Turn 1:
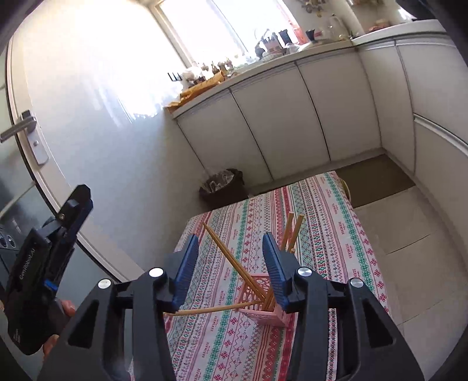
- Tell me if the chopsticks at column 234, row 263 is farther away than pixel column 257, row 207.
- No.
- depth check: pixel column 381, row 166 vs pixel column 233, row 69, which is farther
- Pixel column 233, row 69.
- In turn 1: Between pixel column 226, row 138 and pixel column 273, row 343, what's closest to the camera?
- Pixel column 273, row 343.
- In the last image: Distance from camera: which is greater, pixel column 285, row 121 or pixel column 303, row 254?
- Pixel column 285, row 121.
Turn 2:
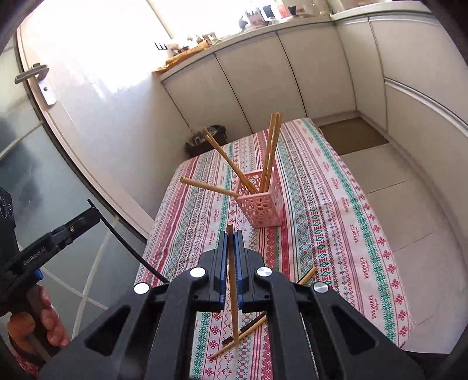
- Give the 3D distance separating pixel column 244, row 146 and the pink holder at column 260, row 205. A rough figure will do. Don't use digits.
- Thirty-eight centimetres.
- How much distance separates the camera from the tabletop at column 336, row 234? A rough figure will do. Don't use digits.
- Twenty-eight centimetres.
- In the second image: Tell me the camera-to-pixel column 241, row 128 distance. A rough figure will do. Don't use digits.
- One hundred seventeen centimetres.
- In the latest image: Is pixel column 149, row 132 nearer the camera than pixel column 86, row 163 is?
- No.
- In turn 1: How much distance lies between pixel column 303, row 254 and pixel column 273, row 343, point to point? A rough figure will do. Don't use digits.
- Twenty-one centimetres.
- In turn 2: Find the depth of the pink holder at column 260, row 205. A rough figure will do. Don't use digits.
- Thirty-three centimetres.
